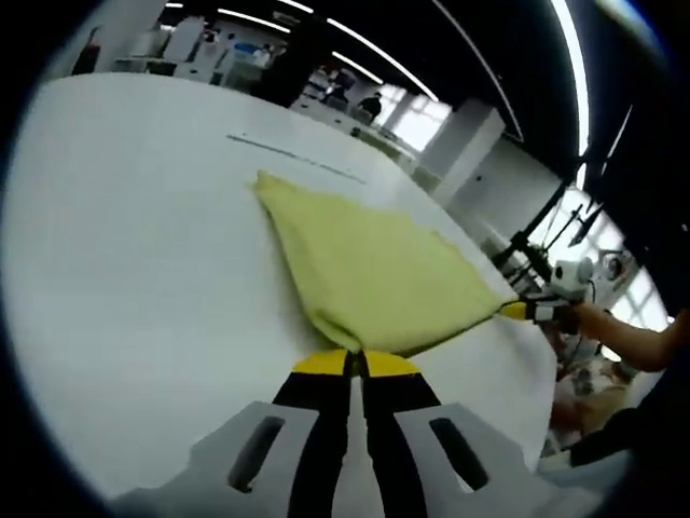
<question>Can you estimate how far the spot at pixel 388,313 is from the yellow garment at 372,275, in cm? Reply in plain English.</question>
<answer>The direct distance between the yellow garment at 372,275 and the spot at pixel 388,313 works out to 4.2 cm.</answer>
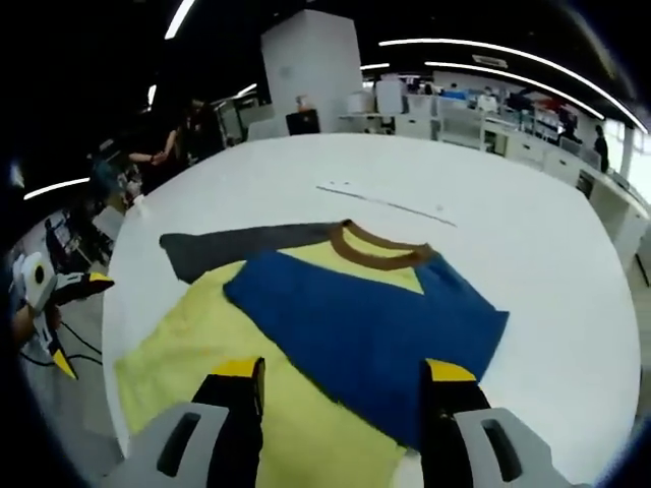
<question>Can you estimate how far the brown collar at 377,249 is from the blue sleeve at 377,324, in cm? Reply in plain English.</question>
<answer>The direct distance between the blue sleeve at 377,324 and the brown collar at 377,249 works out to 10.9 cm.</answer>
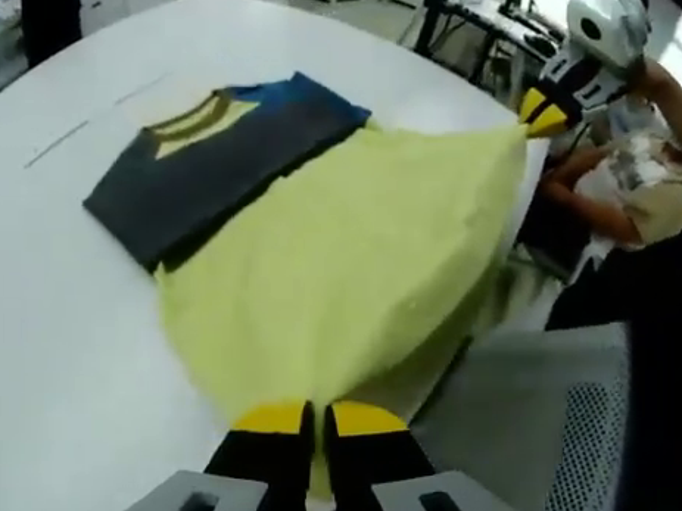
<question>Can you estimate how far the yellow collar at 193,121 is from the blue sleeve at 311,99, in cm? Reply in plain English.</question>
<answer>The direct distance between the blue sleeve at 311,99 and the yellow collar at 193,121 works out to 16.0 cm.</answer>
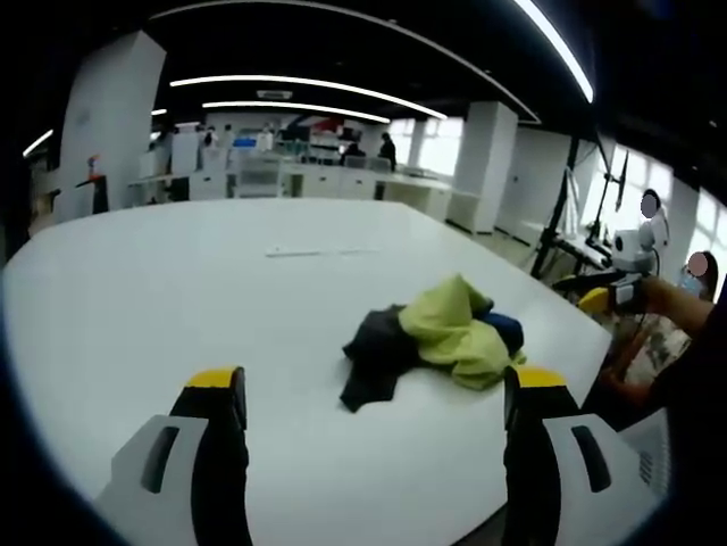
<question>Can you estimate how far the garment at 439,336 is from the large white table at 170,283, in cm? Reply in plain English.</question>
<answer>The direct distance between the large white table at 170,283 and the garment at 439,336 works out to 46.9 cm.</answer>
